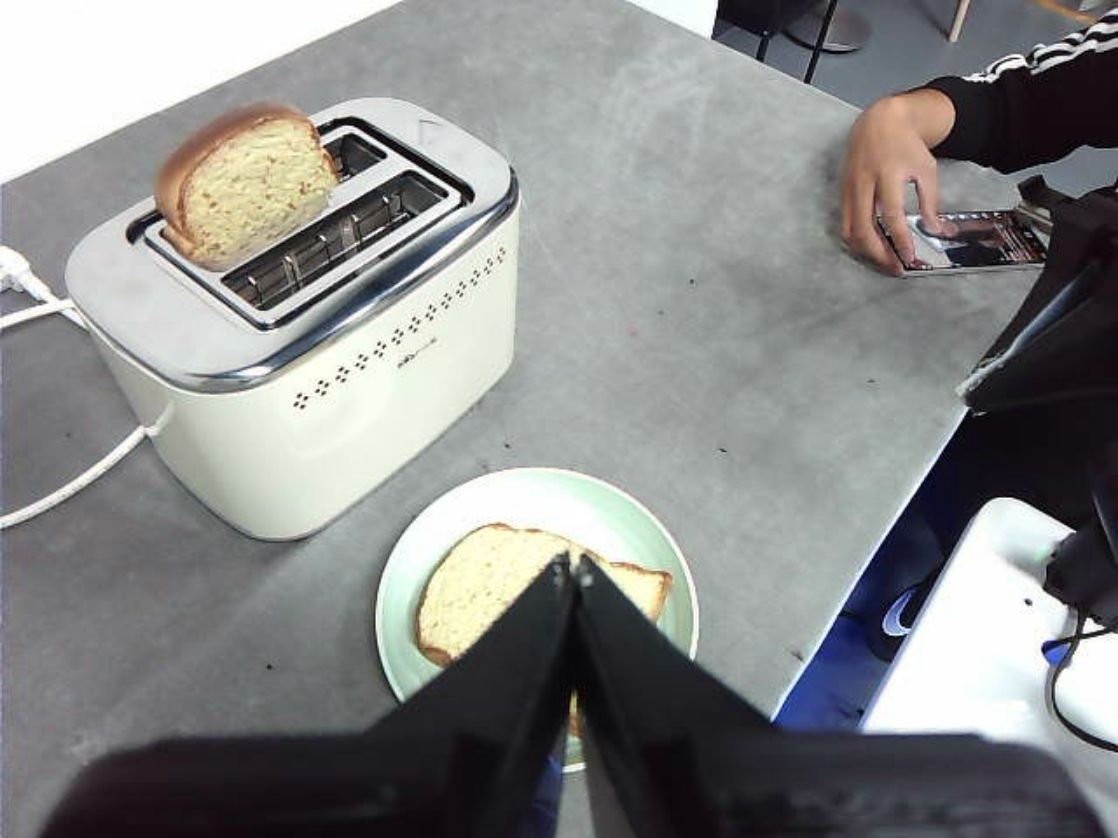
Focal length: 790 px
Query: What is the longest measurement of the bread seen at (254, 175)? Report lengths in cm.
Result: 10.2
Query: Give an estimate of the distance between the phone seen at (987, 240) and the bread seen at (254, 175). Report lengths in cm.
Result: 67.5
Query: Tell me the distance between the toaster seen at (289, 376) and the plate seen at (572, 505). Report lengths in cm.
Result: 22.4
